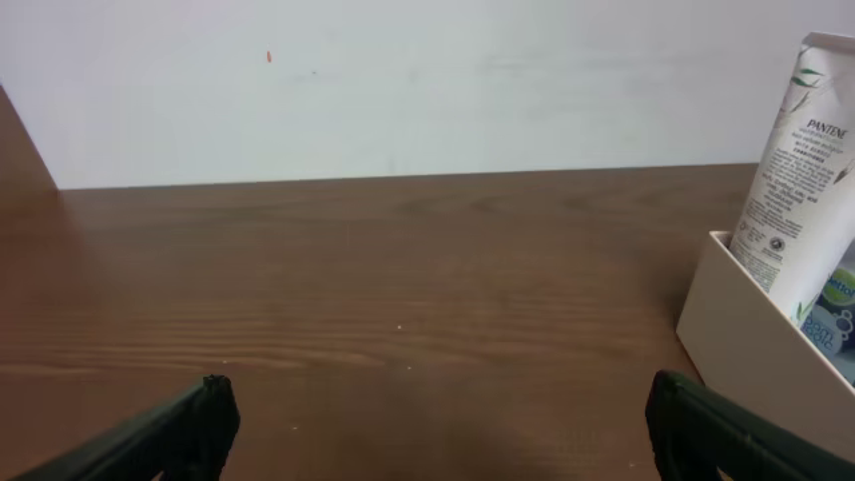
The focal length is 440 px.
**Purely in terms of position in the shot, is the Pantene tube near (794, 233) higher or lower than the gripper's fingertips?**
Higher

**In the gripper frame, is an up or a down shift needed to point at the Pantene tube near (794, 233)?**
Down

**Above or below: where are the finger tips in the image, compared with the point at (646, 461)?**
Above

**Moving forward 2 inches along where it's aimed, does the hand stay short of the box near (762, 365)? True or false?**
True

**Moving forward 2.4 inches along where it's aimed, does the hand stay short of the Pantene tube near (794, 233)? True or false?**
True

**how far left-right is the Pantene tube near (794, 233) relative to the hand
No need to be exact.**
Right by 8 inches

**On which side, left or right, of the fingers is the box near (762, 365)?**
Right

